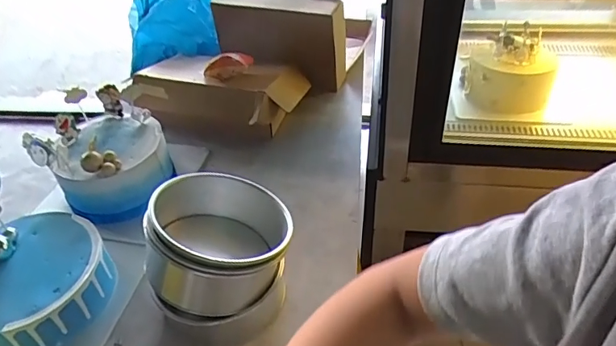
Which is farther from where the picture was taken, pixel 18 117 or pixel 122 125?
pixel 18 117

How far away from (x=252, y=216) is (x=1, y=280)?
0.368m

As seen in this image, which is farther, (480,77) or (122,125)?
(480,77)

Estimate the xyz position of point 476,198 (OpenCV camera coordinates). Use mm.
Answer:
(381, 57, 1086)

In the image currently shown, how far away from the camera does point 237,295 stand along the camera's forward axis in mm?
637

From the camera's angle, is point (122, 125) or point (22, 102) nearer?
point (122, 125)

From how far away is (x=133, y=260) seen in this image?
2.723 ft

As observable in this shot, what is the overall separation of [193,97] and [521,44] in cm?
79.1

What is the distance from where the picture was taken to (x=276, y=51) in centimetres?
119.9

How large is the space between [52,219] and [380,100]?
797 mm

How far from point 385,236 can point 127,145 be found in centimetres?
63.8

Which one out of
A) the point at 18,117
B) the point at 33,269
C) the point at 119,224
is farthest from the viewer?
the point at 18,117

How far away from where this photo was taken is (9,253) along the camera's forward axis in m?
0.704

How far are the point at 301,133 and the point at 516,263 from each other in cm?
78.8

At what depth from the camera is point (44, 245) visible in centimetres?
72.0

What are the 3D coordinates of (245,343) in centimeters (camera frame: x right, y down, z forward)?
(-8.7, 24.0, 67.3)

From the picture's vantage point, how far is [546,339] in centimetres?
24.8

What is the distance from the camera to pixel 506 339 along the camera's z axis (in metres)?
0.264

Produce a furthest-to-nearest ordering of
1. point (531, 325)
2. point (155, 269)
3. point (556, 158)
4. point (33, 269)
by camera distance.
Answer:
point (556, 158) > point (33, 269) > point (155, 269) > point (531, 325)

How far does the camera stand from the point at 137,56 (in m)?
1.176

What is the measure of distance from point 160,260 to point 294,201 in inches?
13.46

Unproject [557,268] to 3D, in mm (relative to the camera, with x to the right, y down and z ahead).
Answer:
(122, 47, 235)

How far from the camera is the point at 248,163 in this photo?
100.6 centimetres
